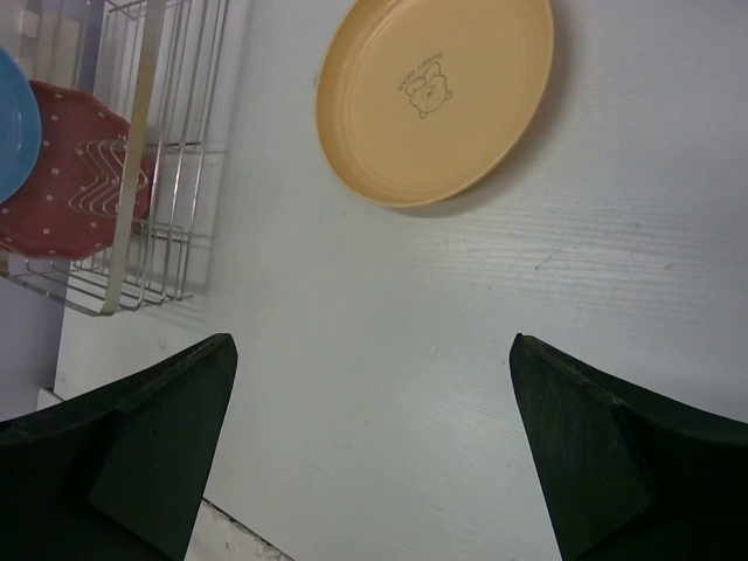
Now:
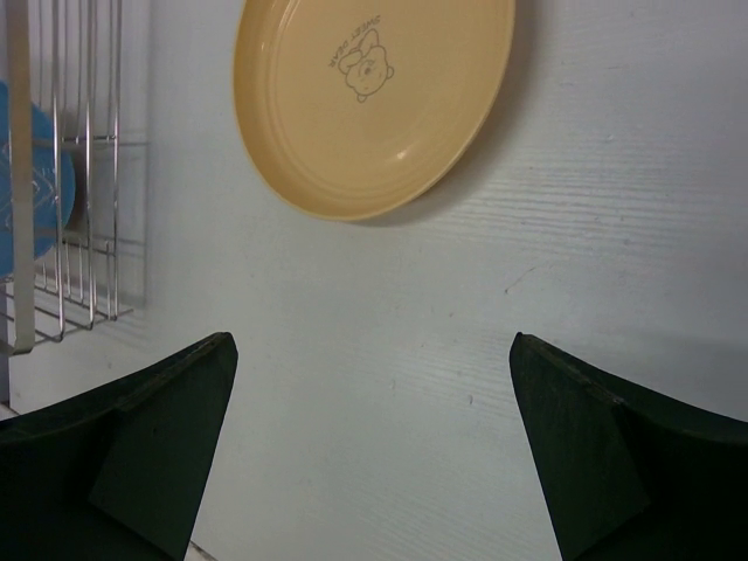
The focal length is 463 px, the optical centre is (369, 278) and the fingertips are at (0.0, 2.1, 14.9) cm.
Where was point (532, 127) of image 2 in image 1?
[562, 138]
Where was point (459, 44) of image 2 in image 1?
[507, 75]
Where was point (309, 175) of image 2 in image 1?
[372, 174]
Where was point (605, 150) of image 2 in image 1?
[621, 155]
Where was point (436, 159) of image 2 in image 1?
[482, 161]
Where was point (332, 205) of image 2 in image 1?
[390, 197]
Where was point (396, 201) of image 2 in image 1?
[445, 193]
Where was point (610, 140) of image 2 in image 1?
[625, 148]
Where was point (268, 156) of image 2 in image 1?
[339, 157]
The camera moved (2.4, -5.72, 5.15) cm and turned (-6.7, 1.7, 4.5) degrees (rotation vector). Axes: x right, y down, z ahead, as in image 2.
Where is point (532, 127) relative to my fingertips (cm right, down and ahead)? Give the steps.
In image 1: (562, 138)
Lens distortion: small
Corrected for the turn = (562, 138) rotated by (6.7, -1.7, -4.5) degrees = (540, 64)
Parallax in y = 64 - 127 = -63 px
Pixels from centre = 64 - 278 = -214 px
Depth = (focal length · move down - pixels from centre · move ahead) / parallax = (463 · (-5.72) - (-214) · 5.15) / (-63) = (-2648.36 - (-1102.1)) / (-63) = -1546.26 / (-63) = 24.5 cm
Right of the camera = (x - centre x) · depth / focal length = (532 - 369) · 24.5 / 463 = 8.6 cm
Down from the camera = (y - centre y) · depth / focal length = (127 - 278) · 24.5 / 463 = -8.0 cm
Offset = (right, down, depth) - fingertips = (8.6, -8.0, 24.5) - (0.0, 2.1, 14.9) = (8.6, -10.1, 9.6) cm
Is that point where the fingertips would close? no
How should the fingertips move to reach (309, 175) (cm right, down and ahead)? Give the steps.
In image 1: (372, 174)
Lens distortion: small
Corrected for the turn = (372, 174) rotated by (6.7, -1.7, -4.5) degrees = (347, 116)
Parallax in y = 116 - 175 = -59 px
Pixels from centre = 116 - 278 = -162 px
Depth = (focal length · move down - pixels from centre · move ahead) / parallax = (463 · (-5.72) - (-162) · 5.15) / (-59) = (-2648.36 - (-834.3)) / (-59) = -1814.06 / (-59) = 30.7 cm
Right of the camera = (x - centre x) · depth / focal length = (309 - 369) · 30.7 / 463 = -4.0 cm
Down from the camera = (y - centre y) · depth / focal length = (175 - 278) · 30.7 / 463 = -6.8 cm
Offset = (right, down, depth) - fingertips = (-4.0, -6.8, 30.7) - (0.0, 2.1, 14.9) = (-4.0, -8.9, 15.8) cm
Is that point where the fingertips would close? no
